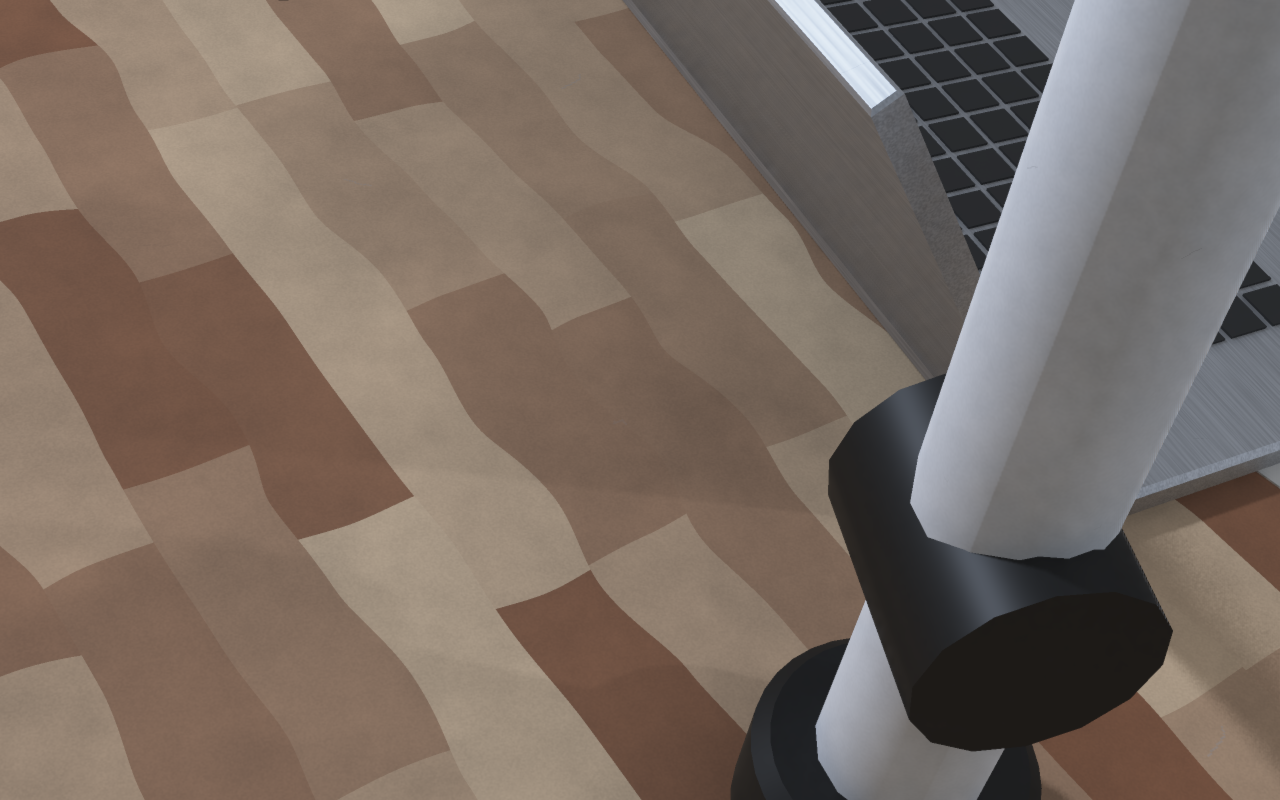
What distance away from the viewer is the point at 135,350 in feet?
1.727

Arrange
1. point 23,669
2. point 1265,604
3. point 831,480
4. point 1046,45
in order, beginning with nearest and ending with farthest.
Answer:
1. point 831,480
2. point 23,669
3. point 1265,604
4. point 1046,45

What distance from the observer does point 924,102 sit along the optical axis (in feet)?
2.145

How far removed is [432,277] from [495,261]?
2.3 centimetres

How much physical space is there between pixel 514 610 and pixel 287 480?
0.254 feet

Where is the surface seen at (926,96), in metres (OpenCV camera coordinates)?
(0.108, -0.114, 0.657)

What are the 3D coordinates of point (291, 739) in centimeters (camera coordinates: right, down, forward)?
(-8.8, 8.6, 44.3)

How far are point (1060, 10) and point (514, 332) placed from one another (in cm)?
29.9

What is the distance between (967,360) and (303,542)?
8.98 inches

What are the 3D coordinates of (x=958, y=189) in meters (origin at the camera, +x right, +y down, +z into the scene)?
(0.113, -0.075, 0.621)

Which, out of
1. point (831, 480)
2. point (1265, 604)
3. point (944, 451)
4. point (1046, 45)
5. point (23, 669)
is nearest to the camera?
point (944, 451)

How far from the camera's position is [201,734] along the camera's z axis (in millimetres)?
440

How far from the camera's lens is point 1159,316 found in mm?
292

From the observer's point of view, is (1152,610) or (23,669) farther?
(23,669)

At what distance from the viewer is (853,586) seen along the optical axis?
50.5cm

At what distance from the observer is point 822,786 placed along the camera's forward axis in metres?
0.415

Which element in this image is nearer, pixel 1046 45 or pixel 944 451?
pixel 944 451

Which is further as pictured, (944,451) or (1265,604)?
(1265,604)

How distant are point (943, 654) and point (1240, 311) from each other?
30.6 centimetres

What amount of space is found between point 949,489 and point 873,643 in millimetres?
57

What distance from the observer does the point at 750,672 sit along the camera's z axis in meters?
0.478

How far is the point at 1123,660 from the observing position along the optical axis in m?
0.355

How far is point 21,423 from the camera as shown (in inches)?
19.70
